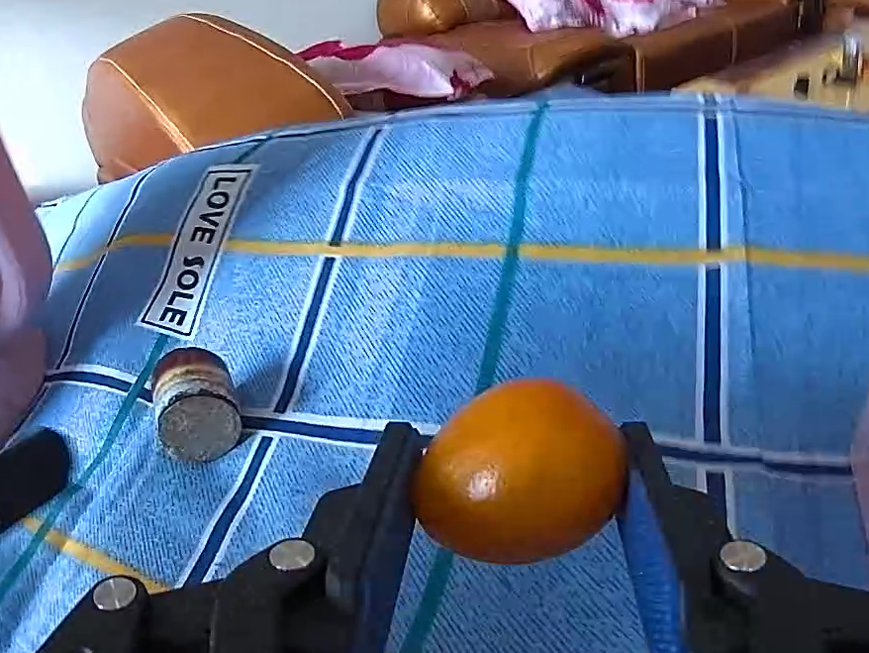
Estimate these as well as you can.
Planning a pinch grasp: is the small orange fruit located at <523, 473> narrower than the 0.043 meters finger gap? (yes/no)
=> Yes
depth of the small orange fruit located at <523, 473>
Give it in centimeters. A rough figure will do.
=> Approx. 10 centimeters
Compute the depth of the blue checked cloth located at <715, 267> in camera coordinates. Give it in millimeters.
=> Approx. 216 millimeters
